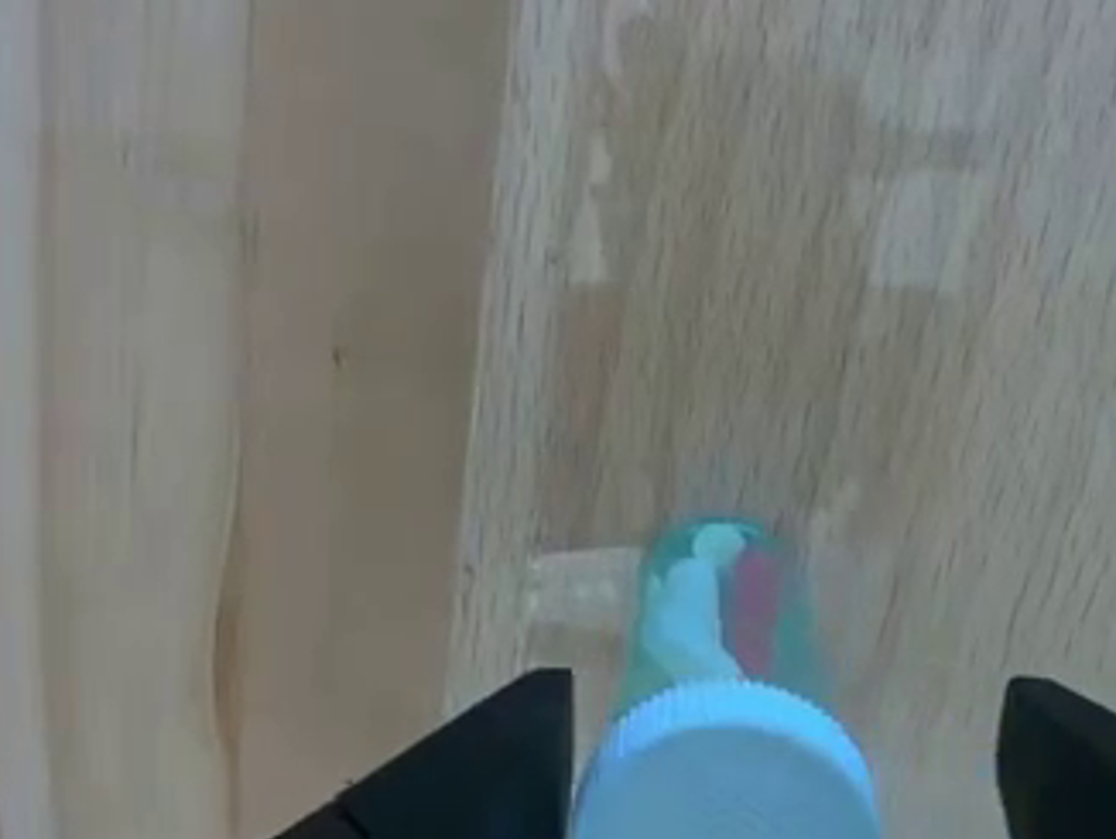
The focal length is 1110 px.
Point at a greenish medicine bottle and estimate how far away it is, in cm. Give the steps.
Location: (727, 806)
Edges: (608, 721), (875, 796)
Span in pixels = sqrt((875 - 608)**2 + (796 - 721)**2) = 277 px
Real span ~ 2.3 cm
Distance from the camera = focal length * real span / span in pixels = 1110 * 2.3 / 277 = 9.2 cm
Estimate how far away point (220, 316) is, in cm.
18.6
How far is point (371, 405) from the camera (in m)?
0.190
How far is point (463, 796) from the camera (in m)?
0.076
